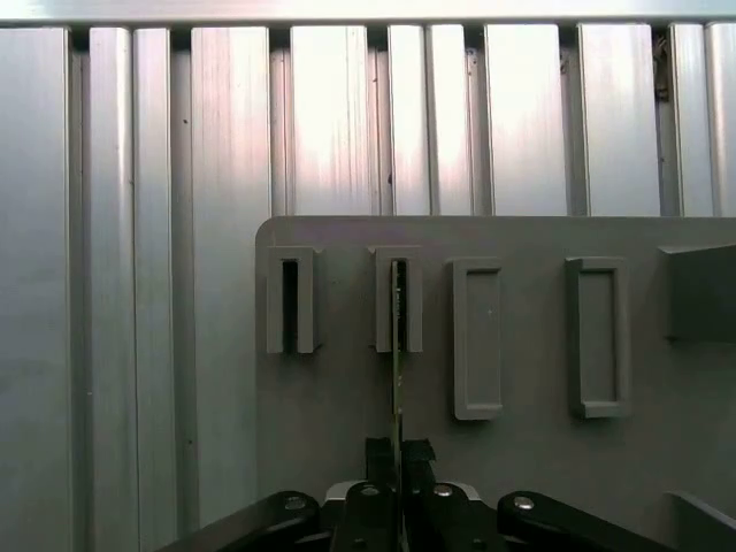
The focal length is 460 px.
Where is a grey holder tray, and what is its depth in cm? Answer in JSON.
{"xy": [570, 362], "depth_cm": 17.2}
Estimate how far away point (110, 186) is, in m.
0.180
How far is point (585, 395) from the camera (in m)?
0.166
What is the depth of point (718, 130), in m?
0.189
